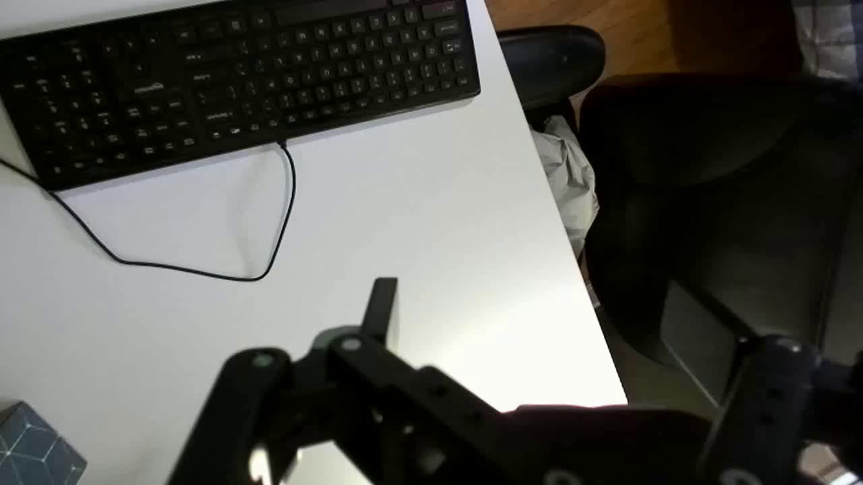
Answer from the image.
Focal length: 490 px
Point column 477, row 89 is 2cm above the table.
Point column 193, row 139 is 2cm above the table.
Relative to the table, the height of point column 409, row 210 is 0cm.
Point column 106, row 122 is 2cm above the table.
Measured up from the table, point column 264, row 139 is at 2cm.
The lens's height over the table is 57cm.
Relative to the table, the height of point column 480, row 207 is 0cm.
